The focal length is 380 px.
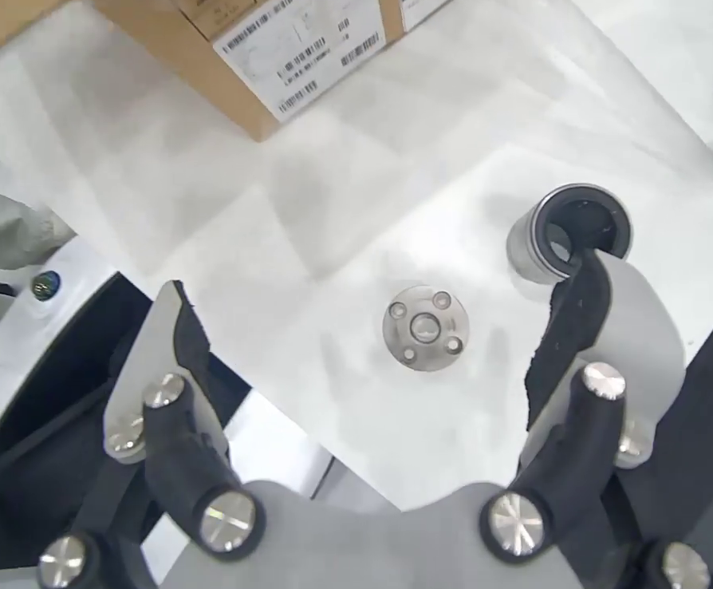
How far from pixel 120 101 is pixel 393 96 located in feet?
0.774

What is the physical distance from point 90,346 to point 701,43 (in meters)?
0.862

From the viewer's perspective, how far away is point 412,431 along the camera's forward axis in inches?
10.95

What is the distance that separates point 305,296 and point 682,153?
0.954ft

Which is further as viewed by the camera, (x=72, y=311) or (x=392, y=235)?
(x=72, y=311)

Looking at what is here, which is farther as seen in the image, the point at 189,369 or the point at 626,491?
the point at 189,369

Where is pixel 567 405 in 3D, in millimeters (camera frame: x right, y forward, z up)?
(41, 74, -23)

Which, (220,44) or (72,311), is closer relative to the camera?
(220,44)

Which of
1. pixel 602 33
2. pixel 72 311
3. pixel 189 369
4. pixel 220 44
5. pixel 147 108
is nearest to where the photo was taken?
pixel 189 369

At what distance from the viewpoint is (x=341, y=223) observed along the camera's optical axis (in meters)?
0.286

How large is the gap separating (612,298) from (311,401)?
244 mm

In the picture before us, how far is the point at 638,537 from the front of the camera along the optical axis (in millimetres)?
66

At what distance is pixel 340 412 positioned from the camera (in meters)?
0.289

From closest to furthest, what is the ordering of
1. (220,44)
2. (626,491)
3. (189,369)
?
1. (626,491)
2. (189,369)
3. (220,44)

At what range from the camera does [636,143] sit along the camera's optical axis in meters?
0.240

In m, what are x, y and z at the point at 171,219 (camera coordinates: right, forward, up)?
(-0.151, 0.314, 0.060)

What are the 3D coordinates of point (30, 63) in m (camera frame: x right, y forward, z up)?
(-0.306, 0.341, 0.214)

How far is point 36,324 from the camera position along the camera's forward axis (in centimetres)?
60.1

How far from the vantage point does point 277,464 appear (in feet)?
1.810

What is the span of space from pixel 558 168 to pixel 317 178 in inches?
6.99

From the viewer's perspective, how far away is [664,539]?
64 millimetres

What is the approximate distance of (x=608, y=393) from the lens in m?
0.070
